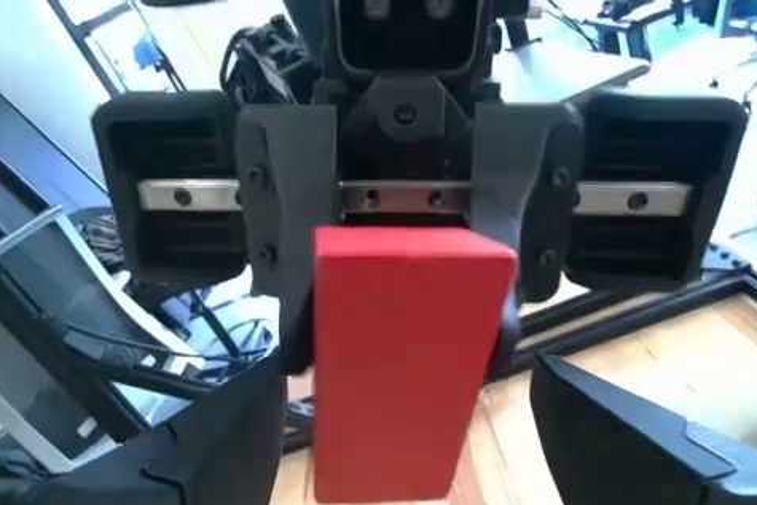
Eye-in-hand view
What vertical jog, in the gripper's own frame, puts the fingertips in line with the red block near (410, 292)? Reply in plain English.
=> Approximately 26 mm up.
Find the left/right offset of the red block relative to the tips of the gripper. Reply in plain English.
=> 3 mm left, more or less.
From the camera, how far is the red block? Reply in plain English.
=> It's 84 mm away.
